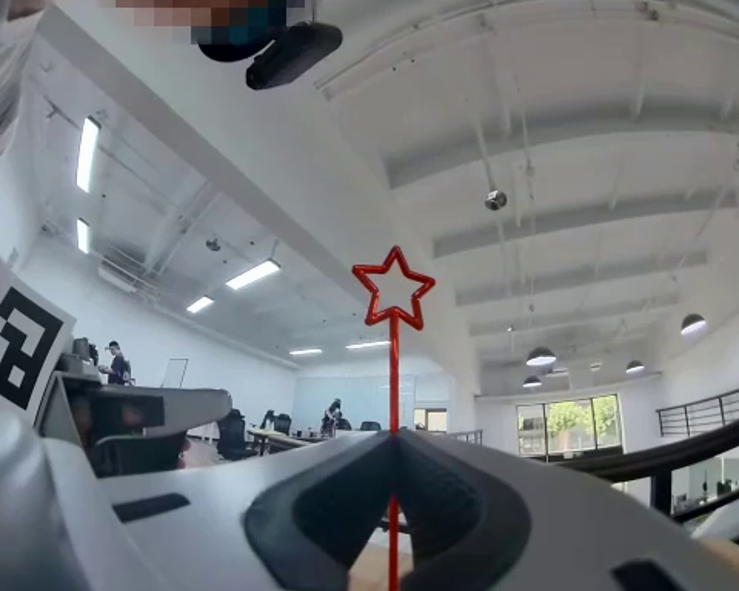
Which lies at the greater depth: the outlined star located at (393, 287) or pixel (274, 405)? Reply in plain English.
Comparing how far the outlined star located at (393, 287) and pixel (274, 405) are from the camera, the farther is pixel (274, 405).

